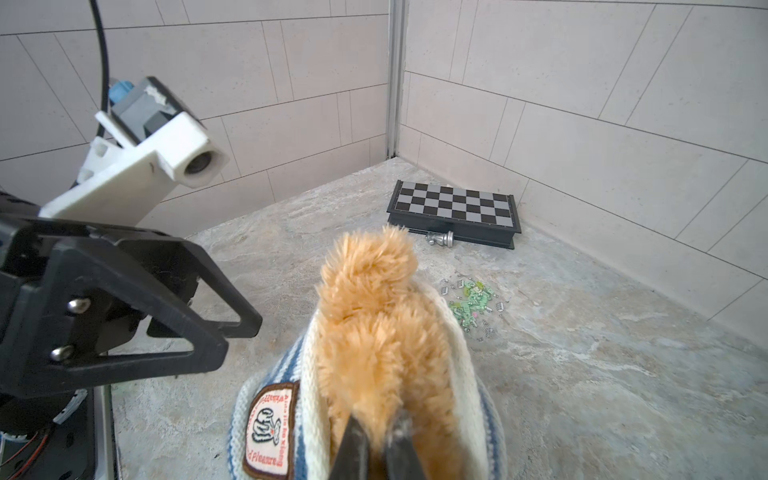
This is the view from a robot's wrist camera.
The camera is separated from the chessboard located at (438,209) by 53.3 centimeters.
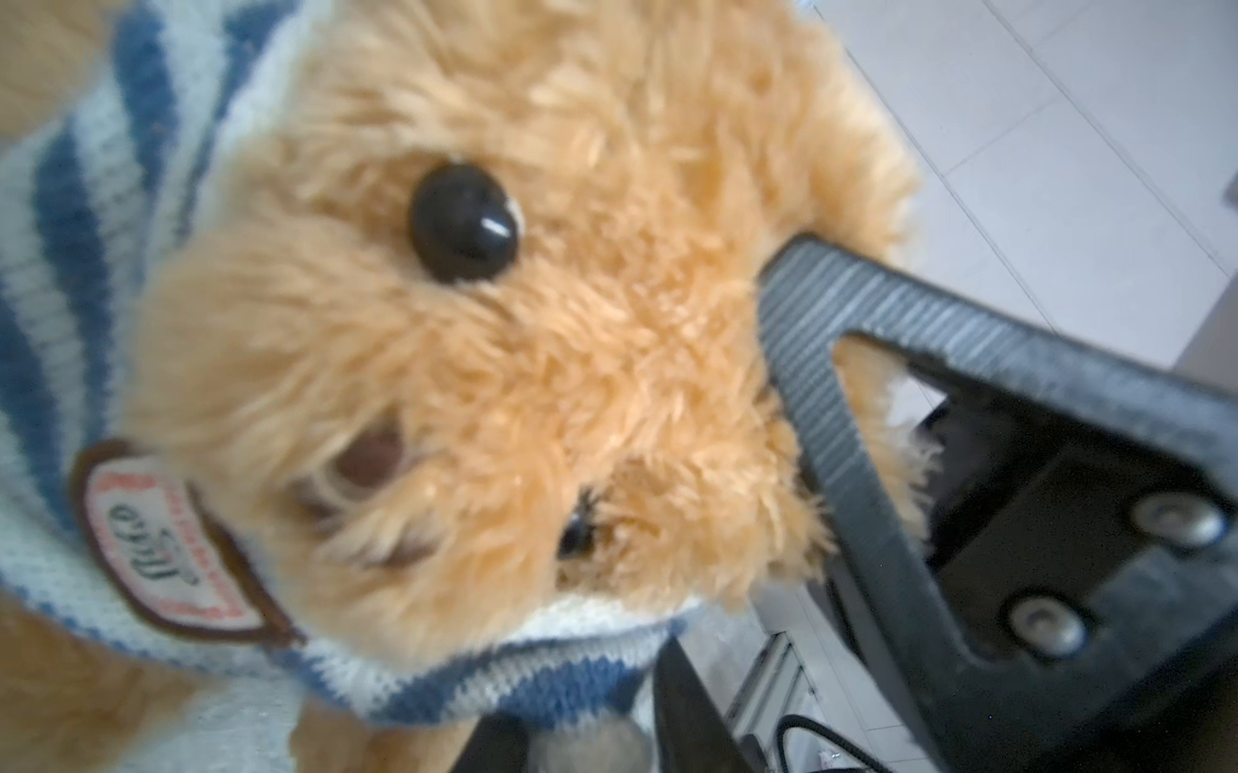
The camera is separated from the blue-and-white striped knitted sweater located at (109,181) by 5.8 centimeters.
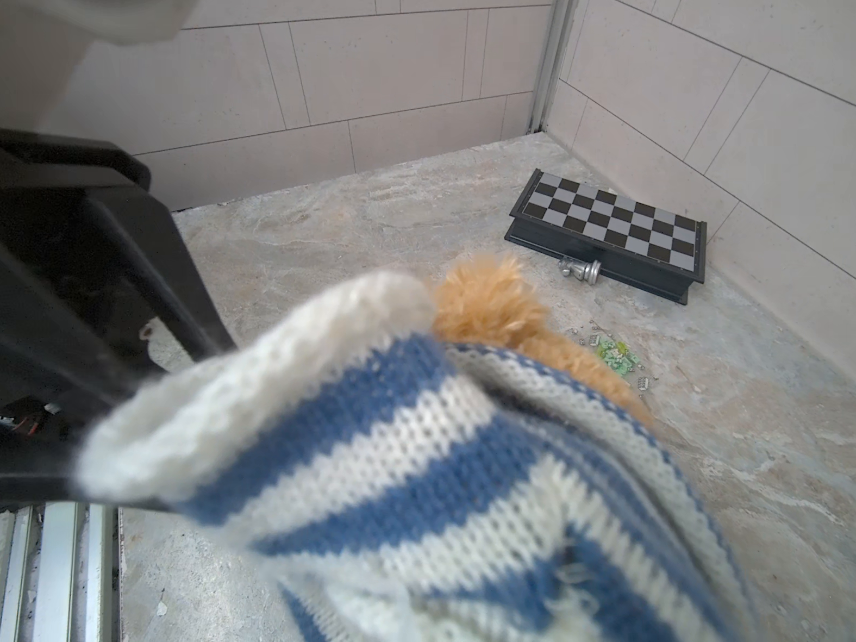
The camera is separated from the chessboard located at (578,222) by 48.8 centimeters.
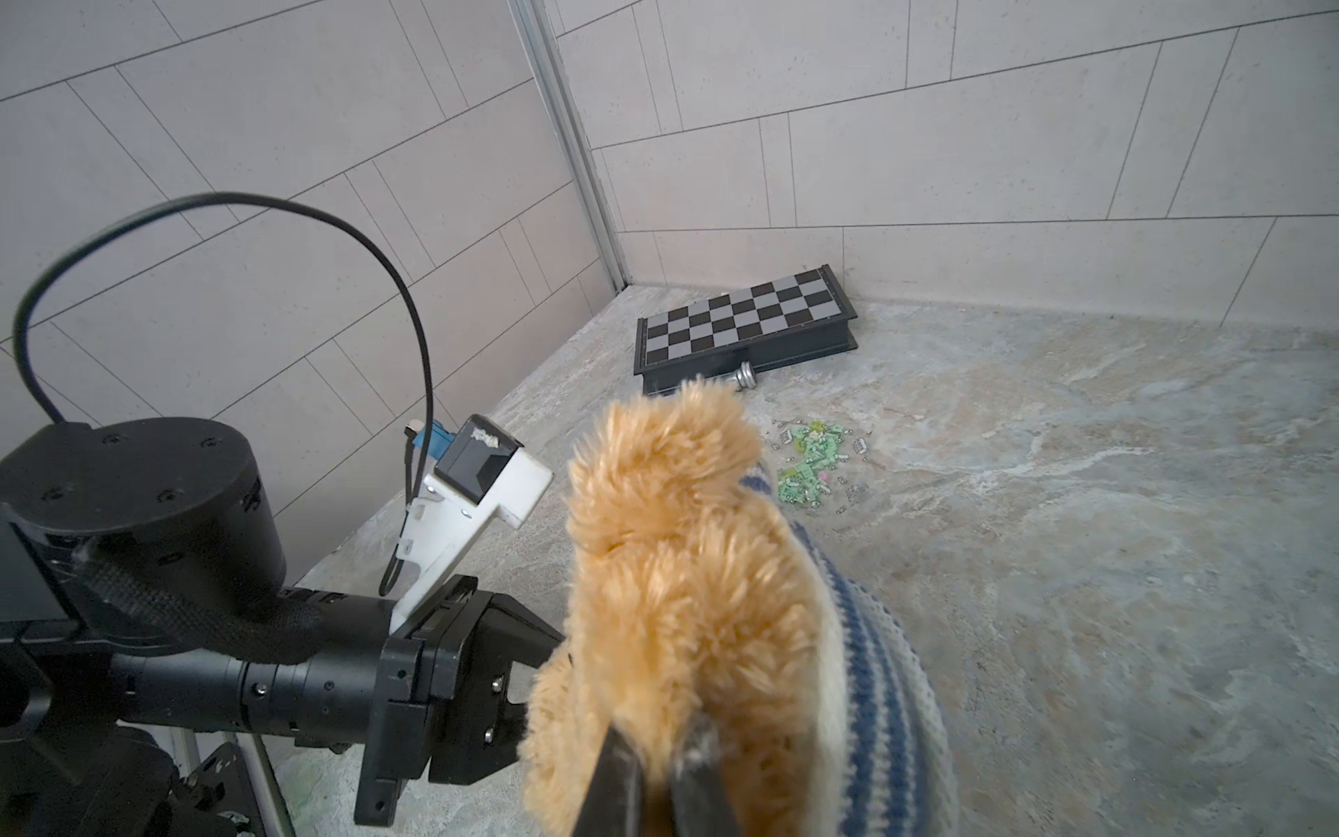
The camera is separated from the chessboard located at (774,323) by 52.8 centimeters.
